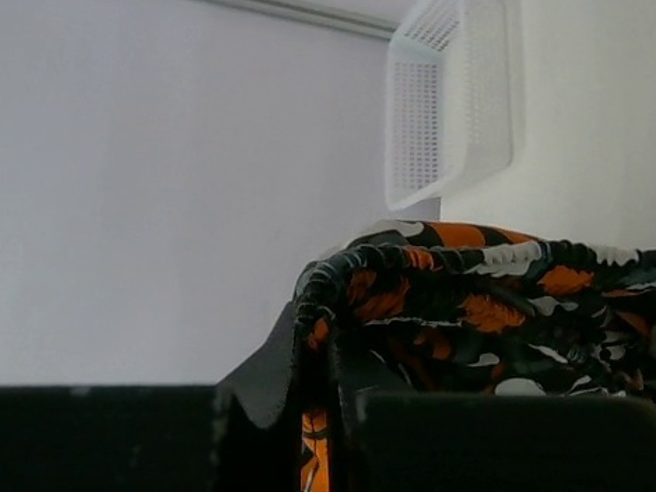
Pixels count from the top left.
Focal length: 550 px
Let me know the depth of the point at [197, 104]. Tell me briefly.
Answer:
Around 35.7 inches.
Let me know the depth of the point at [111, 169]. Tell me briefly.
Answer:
Around 33.9 inches.
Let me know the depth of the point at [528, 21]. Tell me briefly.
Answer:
Around 31.2 inches.
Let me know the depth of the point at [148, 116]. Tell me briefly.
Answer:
Around 34.7 inches.
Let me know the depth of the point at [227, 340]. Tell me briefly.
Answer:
Around 35.8 inches.
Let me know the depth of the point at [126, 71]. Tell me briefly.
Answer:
Around 34.4 inches.
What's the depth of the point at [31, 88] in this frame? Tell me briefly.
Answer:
I'd say 32.7 inches.
